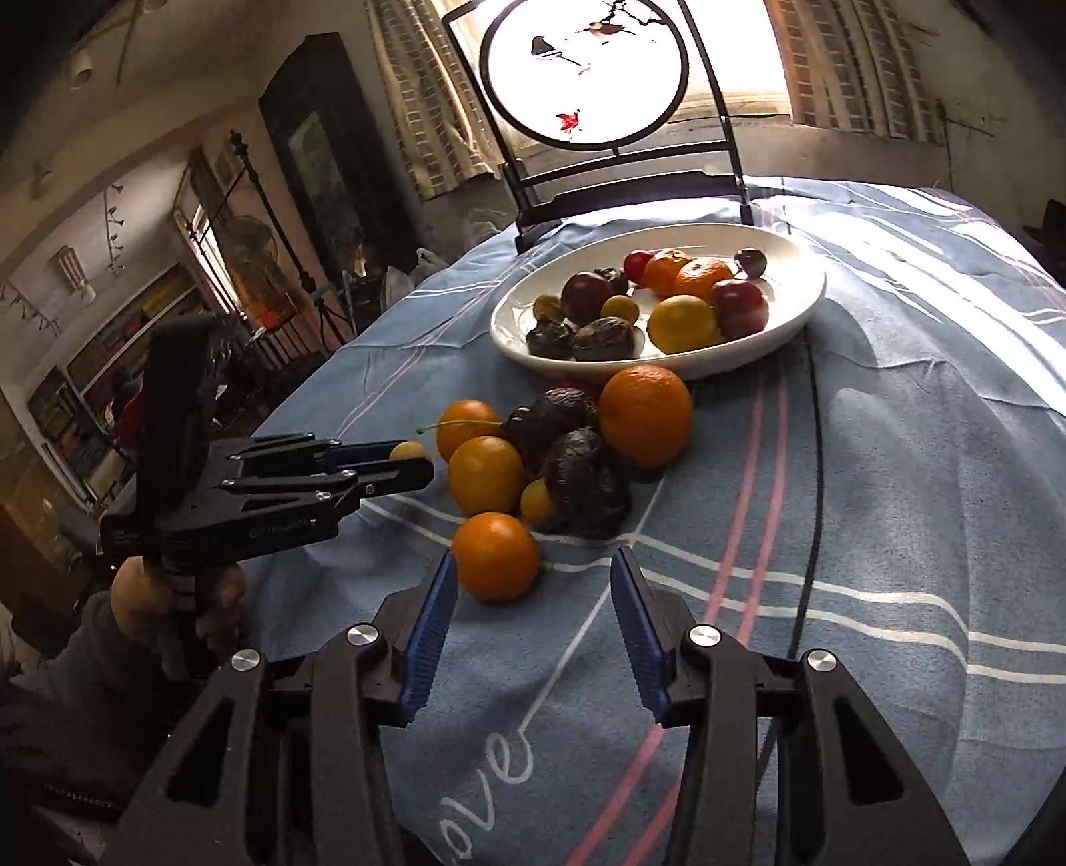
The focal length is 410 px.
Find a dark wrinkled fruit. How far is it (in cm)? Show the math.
Pixel: (586, 482)
Endpoints: (568, 433), (606, 536)
Apparent size = √((606 - 568)² + (536 - 433)²) = 110 px
Physical size ≈ 4.5 cm
Depth = focal length · physical size / apparent size = 410 · 4.5 / 110 = 16.8 cm
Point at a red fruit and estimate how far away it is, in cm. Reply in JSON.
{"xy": [741, 308], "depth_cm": 20.4}
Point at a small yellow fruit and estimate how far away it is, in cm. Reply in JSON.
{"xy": [408, 449], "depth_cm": 22.9}
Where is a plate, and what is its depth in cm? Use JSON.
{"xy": [793, 281], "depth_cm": 23.2}
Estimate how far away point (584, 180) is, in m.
1.136
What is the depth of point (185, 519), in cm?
11.4
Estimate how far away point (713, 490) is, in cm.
16.5
